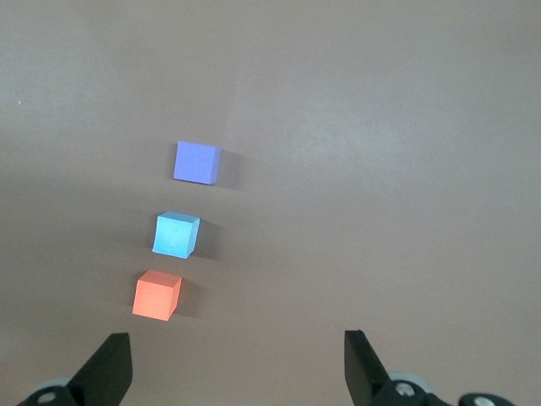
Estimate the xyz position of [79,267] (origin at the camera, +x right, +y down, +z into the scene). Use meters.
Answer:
(-0.356, 0.121, 0.663)

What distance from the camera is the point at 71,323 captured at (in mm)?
676

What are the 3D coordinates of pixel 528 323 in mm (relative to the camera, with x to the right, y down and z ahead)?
(459, 214, 649)

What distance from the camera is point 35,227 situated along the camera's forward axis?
656 millimetres

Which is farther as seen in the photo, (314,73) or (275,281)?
(275,281)

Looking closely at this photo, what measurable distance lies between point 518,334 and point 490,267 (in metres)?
0.14

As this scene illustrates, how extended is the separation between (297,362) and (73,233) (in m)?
0.48

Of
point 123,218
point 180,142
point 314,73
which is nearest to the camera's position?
point 180,142

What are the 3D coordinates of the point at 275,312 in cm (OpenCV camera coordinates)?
(0.8, 20.0, 66.1)

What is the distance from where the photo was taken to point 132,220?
0.65m

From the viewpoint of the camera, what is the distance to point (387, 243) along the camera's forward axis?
640 mm

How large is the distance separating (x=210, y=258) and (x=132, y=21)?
43.0 centimetres

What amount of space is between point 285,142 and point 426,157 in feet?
0.79

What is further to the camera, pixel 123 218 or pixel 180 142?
pixel 123 218

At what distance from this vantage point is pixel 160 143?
0.63 metres

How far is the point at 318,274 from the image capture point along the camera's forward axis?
65.0 centimetres

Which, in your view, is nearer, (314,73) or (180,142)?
(180,142)

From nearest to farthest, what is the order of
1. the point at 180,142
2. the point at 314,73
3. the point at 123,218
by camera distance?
the point at 180,142 → the point at 314,73 → the point at 123,218

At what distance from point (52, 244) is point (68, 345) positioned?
0.20 metres

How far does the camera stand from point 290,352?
66.9 cm

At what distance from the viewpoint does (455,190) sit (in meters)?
0.63

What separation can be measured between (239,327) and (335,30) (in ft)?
1.79

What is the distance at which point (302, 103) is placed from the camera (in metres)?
0.62
